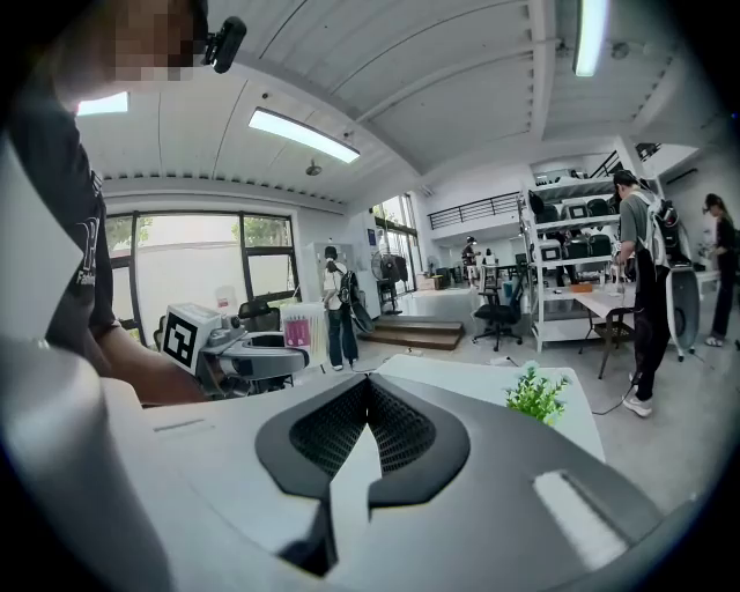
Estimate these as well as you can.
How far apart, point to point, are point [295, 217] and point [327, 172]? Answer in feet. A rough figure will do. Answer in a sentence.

The segment joining point [295, 217] and point [327, 172] has a length of 3 feet.

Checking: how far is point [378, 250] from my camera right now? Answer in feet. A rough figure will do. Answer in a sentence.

Point [378, 250] lies at roughly 16 feet from the camera.

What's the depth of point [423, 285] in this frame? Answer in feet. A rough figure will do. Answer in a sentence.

The picture puts point [423, 285] at a depth of 19 feet.

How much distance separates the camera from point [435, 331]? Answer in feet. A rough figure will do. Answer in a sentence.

The distance from the camera to point [435, 331] is 9 feet.

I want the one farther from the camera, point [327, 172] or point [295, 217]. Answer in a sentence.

Given point [327, 172] and point [295, 217], the farther one from the lens is point [295, 217].

